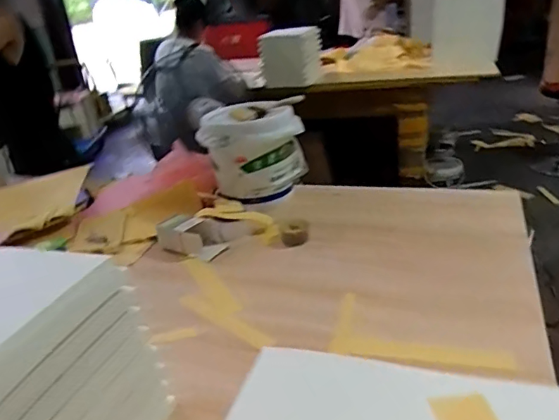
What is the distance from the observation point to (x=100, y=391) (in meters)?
0.642

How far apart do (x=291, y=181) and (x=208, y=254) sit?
1.120 ft

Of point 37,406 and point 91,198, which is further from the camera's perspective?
point 91,198

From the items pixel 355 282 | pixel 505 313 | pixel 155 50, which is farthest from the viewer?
pixel 155 50

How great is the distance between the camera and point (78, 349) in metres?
0.602

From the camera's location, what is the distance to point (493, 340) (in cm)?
87.2

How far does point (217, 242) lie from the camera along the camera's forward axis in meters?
1.275

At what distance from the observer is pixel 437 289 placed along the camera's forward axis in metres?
1.027

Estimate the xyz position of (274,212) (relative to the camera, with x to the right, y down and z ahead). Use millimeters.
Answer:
(-14, 7, 1353)

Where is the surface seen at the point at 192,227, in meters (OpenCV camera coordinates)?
(-0.217, 0.043, 1.228)

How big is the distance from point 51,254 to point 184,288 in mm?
362

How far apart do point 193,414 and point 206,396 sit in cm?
4.5

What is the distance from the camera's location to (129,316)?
27.41 inches

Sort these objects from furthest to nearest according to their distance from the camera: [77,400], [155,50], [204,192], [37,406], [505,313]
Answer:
[155,50] > [204,192] > [505,313] > [77,400] > [37,406]

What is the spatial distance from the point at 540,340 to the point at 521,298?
0.112 m

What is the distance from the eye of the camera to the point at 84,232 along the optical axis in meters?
1.345

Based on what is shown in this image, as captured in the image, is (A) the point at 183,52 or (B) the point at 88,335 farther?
(A) the point at 183,52

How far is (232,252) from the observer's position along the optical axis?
1.225 metres

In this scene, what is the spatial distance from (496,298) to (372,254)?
0.984 feet

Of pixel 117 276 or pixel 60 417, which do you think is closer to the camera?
pixel 60 417

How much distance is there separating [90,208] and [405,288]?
1.012 meters

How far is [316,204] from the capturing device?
1.408 meters

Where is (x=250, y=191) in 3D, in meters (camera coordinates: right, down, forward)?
(-0.079, -0.052, 1.374)
